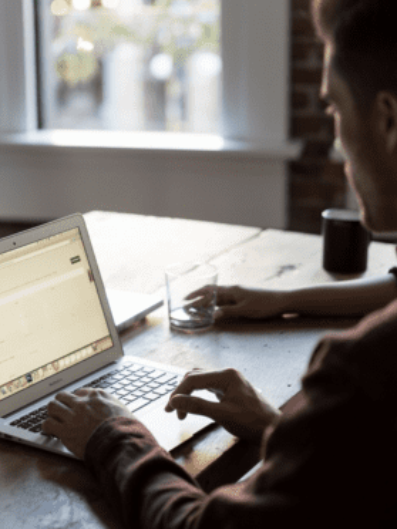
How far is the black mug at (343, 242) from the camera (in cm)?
206.8
